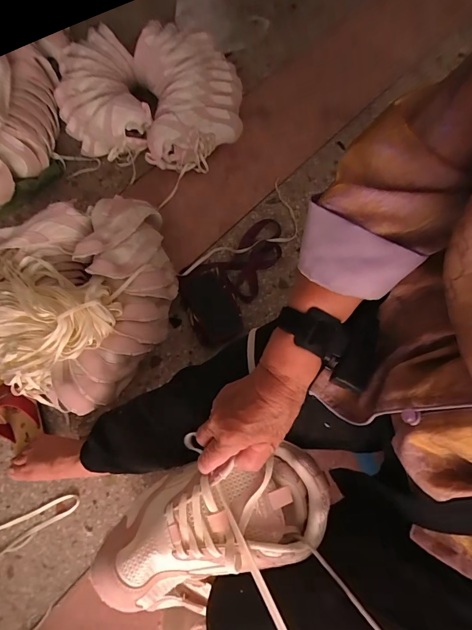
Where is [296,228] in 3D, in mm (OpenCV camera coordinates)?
(153, -219, 887)

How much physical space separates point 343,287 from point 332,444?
192 millimetres

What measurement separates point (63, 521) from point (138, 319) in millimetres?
418

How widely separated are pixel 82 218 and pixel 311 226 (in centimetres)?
60.8

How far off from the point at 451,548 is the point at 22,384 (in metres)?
0.69

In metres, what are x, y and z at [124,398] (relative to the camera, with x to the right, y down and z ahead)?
(-0.236, 0.178, 0.739)

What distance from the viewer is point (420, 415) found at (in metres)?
0.25

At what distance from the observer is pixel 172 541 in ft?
1.08

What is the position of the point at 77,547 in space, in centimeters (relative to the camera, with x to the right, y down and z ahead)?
(-29.7, 43.7, 65.3)

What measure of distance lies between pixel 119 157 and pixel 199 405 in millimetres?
788

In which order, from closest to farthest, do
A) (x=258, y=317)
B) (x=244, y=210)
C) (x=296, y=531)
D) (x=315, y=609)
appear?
1. (x=315, y=609)
2. (x=296, y=531)
3. (x=258, y=317)
4. (x=244, y=210)

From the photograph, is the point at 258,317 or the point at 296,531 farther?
the point at 258,317

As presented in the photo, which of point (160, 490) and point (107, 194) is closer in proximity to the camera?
point (160, 490)

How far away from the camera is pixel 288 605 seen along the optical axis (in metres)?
0.31

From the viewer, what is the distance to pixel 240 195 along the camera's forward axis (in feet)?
3.30

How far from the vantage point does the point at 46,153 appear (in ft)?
2.98

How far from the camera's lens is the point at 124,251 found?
0.69 m

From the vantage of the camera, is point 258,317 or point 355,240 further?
point 258,317

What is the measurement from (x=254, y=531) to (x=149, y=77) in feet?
3.67

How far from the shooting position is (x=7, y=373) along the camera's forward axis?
67.6 cm

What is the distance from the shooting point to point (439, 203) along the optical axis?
25.6 cm

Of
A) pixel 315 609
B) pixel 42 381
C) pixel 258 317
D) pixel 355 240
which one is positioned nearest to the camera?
pixel 355 240

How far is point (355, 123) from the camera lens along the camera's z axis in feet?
3.19
